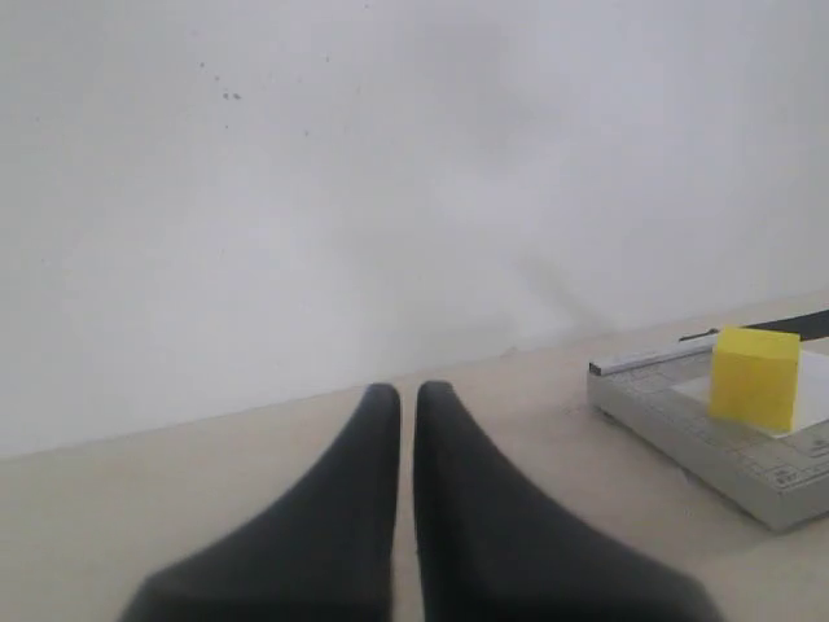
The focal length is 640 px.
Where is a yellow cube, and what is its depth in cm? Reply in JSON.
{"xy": [755, 362], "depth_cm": 48.7}
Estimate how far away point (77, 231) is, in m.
0.585
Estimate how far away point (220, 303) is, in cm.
64.9
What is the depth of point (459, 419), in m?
0.099
